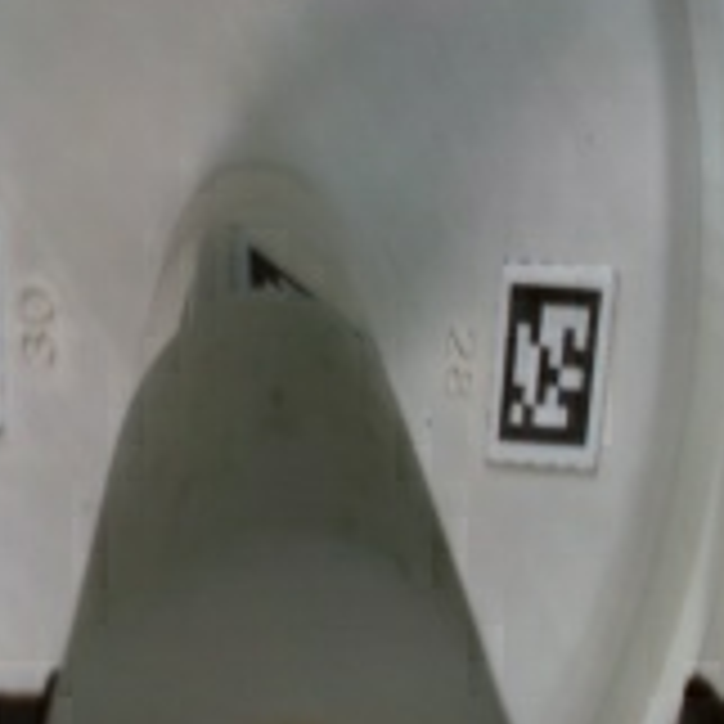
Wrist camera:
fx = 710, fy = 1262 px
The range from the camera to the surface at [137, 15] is 5.3 inches.
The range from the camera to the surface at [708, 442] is 6.2 inches.
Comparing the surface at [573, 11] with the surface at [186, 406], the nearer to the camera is the surface at [186, 406].
